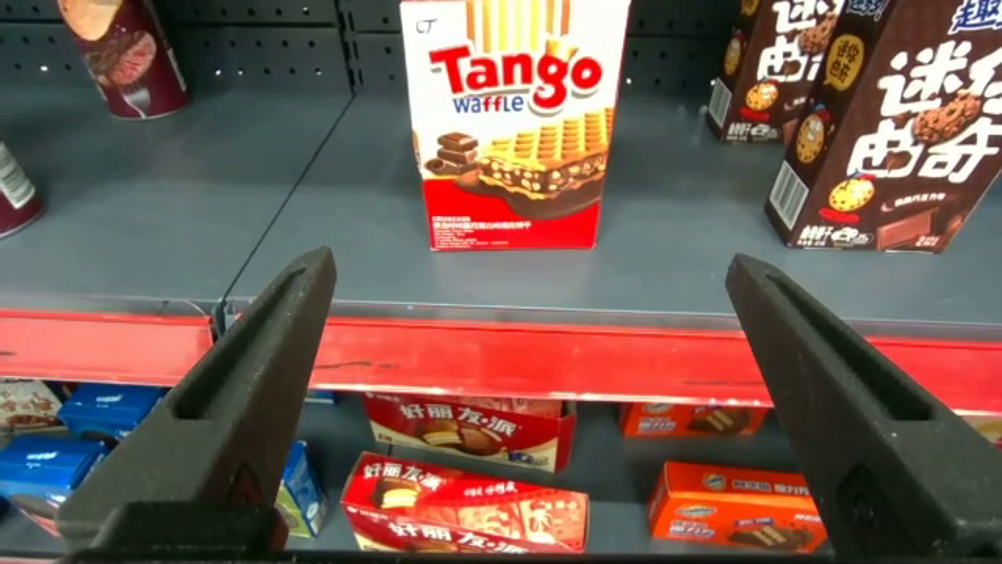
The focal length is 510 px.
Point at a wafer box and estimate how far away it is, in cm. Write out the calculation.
Position in the image: (514, 127)
Endpoints: (412, 125), (612, 125)
Apparent size = 612 - 412 = 200 px
True size: about 9.5 cm
Distance = focal length * true size / apparent size = 510 * 9.5 / 200 = 24.2 cm
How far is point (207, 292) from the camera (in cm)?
26.2
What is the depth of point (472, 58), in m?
0.222
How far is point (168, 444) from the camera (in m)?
0.068
